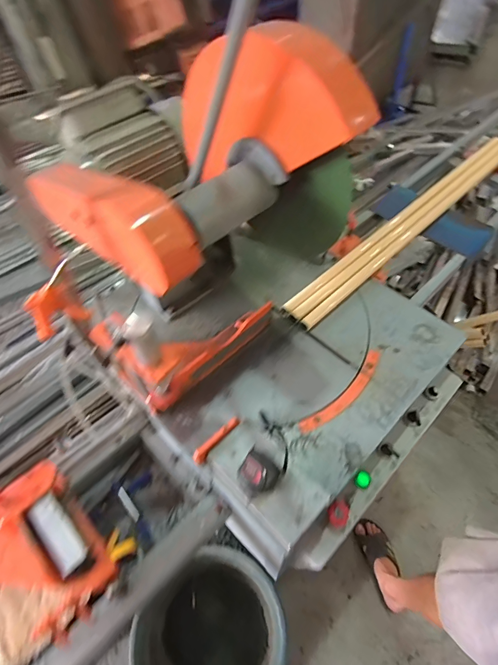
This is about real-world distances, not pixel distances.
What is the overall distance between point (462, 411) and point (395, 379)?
36.83 inches

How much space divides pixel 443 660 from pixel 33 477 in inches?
47.77

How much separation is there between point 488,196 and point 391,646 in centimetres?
207.4

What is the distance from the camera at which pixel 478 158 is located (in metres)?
1.270

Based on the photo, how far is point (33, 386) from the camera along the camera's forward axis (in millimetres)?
1446

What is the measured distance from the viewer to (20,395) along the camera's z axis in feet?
4.683

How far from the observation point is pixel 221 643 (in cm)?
110.8

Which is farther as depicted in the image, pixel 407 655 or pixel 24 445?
pixel 24 445

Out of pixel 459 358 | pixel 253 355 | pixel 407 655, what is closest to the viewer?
pixel 253 355

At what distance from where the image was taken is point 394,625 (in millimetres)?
1116

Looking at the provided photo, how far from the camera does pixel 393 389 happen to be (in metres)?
0.772

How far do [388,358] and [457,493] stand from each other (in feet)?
2.909

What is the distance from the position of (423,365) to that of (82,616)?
0.781 metres

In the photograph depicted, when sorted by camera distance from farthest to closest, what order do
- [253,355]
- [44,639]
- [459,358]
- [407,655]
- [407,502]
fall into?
[459,358] → [407,502] → [407,655] → [253,355] → [44,639]

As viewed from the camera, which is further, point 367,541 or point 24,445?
point 24,445

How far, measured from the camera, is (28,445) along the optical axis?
56.94 inches

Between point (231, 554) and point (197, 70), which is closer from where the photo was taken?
point (197, 70)

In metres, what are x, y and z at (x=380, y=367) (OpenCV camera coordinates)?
(0.283, 0.075, 0.805)

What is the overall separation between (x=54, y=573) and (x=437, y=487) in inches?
51.04

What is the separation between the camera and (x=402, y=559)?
1222 millimetres

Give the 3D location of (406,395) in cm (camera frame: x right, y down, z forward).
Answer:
(32.3, 12.9, 76.7)

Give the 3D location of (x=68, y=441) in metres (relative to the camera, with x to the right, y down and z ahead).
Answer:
(-0.685, 0.412, 1.421)

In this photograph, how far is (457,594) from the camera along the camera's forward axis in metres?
0.674
